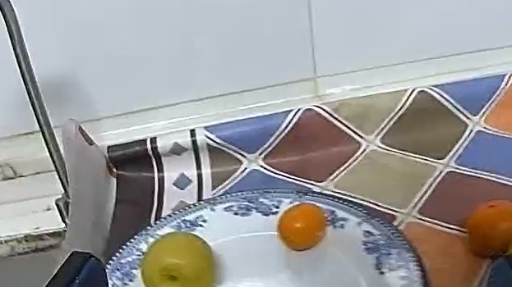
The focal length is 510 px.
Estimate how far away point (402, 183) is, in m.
0.41
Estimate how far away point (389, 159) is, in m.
0.44
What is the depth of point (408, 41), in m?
0.47
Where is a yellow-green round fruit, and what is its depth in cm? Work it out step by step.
Pixel: (177, 270)
Edges: (140, 270), (214, 270)
Span in the image = 214 - 140 = 74 px
Physical span ≈ 4.5 cm
Distance = focal length × physical span / span in the image = 510 × 4.5 / 74 = 31.0 cm
